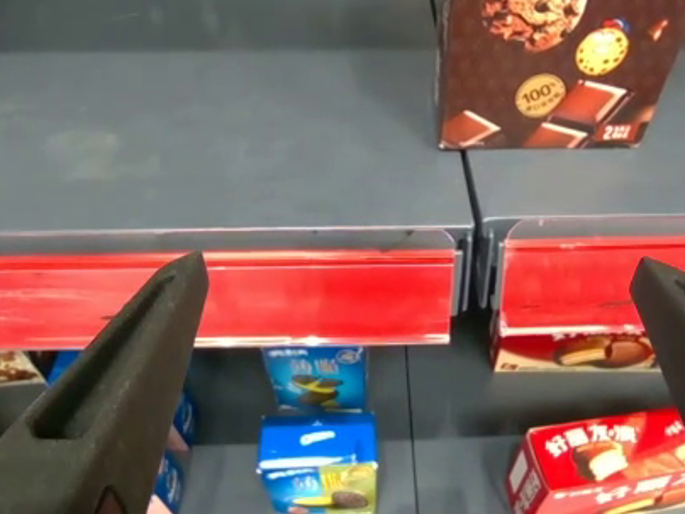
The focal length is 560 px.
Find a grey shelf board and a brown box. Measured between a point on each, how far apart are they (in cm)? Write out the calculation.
Grey shelf board: at (121, 111), depth ≈ 26.5 cm
Brown box: at (558, 51), depth ≈ 21.0 cm
Gap across the image ≈ 19.2 cm
Depth gap = 26.5 - 21.0 = 5.5 cm
Total distance = √(gap across the image² + depth gap²) = √(19.2² + 5.5²) = 20.0 cm
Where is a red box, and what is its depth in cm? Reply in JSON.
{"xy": [602, 469], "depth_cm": 47.8}
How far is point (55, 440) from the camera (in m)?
0.073
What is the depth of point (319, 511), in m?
0.526
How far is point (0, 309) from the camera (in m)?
0.224
